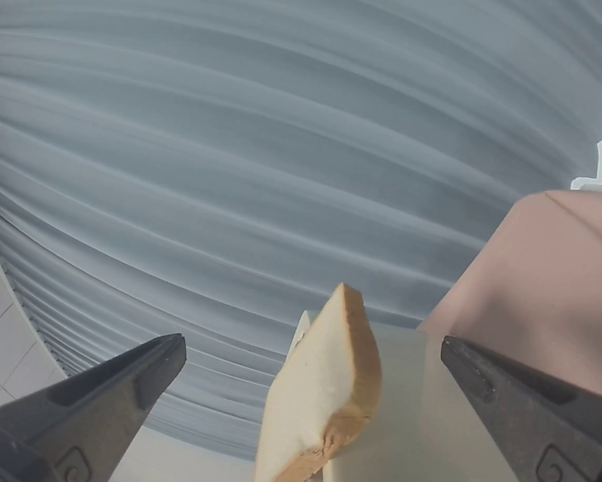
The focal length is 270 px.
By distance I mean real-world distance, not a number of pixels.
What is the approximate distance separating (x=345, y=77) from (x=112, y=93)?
0.656m

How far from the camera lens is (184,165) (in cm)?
72.4

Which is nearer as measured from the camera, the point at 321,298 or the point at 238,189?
the point at 238,189

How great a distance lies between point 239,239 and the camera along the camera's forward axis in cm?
85.8

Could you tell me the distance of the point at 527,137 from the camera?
57.9 centimetres

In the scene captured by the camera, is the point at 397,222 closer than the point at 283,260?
Yes

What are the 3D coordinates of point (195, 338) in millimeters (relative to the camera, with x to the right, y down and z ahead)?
(-511, 481, 1264)

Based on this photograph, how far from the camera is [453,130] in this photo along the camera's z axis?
597mm

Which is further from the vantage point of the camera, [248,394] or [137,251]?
[248,394]

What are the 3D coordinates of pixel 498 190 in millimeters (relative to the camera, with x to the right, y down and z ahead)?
(584, -137, 675)

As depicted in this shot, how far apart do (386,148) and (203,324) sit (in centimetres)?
102.6

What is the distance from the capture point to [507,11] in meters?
0.415

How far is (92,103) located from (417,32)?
0.917 m

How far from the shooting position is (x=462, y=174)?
65.9 centimetres

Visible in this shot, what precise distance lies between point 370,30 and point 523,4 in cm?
44.7

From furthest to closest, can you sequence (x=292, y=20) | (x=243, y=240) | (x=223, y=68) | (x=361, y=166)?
1. (x=243, y=240)
2. (x=361, y=166)
3. (x=223, y=68)
4. (x=292, y=20)

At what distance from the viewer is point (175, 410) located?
205.0cm

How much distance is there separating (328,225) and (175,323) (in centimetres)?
91.0

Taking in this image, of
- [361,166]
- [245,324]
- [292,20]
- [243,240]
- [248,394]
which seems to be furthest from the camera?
[248,394]

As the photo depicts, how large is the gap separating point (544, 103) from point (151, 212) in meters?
1.257

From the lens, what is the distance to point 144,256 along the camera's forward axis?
0.984 m

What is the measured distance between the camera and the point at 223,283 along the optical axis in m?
1.002

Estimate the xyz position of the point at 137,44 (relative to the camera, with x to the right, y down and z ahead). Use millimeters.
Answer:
(-418, -472, 509)
